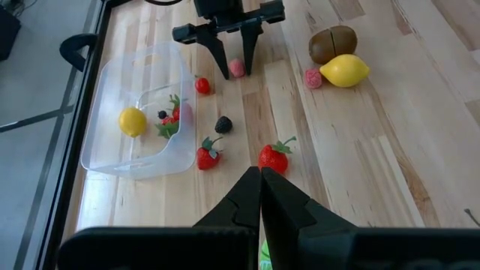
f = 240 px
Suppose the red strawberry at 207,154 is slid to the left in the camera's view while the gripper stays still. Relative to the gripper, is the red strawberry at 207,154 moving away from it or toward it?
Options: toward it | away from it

away from it

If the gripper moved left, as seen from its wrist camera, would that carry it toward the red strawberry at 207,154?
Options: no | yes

yes

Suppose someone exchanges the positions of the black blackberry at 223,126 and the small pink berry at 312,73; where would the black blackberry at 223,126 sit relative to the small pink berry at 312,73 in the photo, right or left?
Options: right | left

right

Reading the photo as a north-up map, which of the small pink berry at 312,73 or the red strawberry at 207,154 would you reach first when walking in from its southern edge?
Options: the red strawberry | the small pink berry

the red strawberry

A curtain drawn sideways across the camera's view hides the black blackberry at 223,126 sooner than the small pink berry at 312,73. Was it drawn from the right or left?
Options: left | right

left

